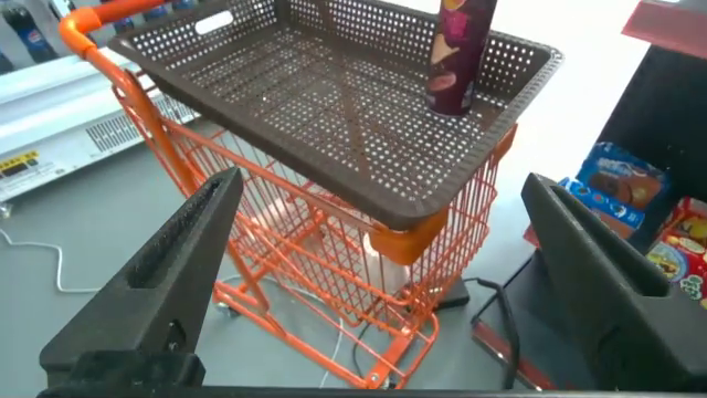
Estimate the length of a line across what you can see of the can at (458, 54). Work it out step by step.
Actual span ≈ 5.9 cm
Edges: (432, 48), (481, 60)
Span in the image = √((481 - 432)² + (60 - 48)²) = 50 px
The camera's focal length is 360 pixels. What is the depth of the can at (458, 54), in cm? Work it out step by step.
Distance = focal length · actual span / span in the image = 360 · 5.9 / 50 = 42.5 cm
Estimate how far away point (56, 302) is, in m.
1.162
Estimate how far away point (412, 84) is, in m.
0.548
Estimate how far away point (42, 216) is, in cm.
138.9
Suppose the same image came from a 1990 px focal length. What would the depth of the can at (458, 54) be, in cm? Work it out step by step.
Distance = focal length · actual span / span in the image = 1990 · 5.9 / 50 = 234.8 cm
